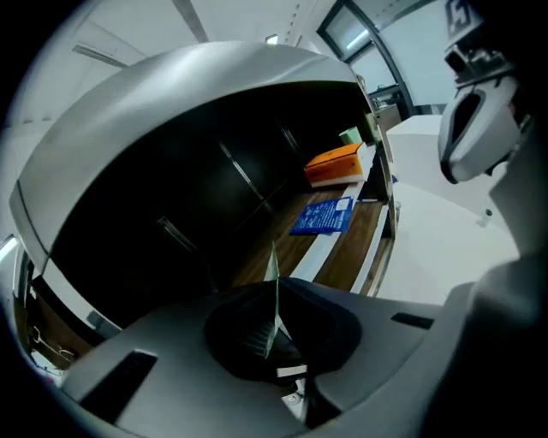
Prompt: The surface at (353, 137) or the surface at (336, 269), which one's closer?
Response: the surface at (353, 137)

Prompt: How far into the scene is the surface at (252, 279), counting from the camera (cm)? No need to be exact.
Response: 23 cm

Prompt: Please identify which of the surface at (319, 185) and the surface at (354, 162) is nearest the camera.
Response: the surface at (354, 162)

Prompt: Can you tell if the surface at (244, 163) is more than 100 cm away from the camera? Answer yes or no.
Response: no

